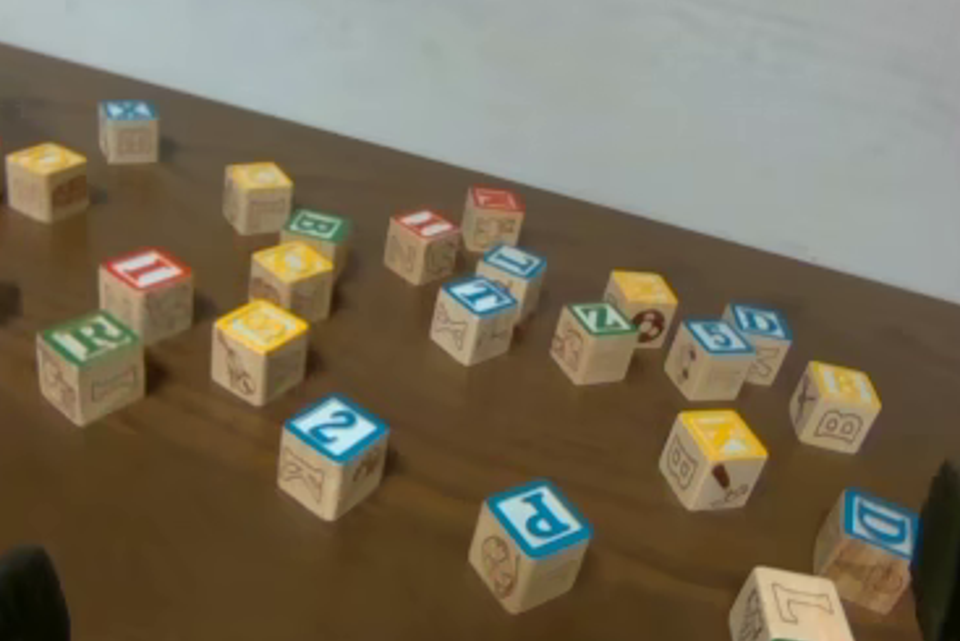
> If the yellow-faced cube seen at (835,398) stays put, does the plain-sided cube seen at (788,629) need a nudge closer to the camera or farther from the camera to meet it?
farther
> Seen in this image, does the gripper lie left or right of the yellow-faced cube seen at (835,398)?
left
> keeping the gripper still, which horizontal direction in the frame should the plain-sided cube seen at (788,629) go to line up with it?
left
> Which way in the image, up or down, should the robot move the yellow-faced cube seen at (835,398) to put it at the plain-sided cube seen at (788,629)?
down
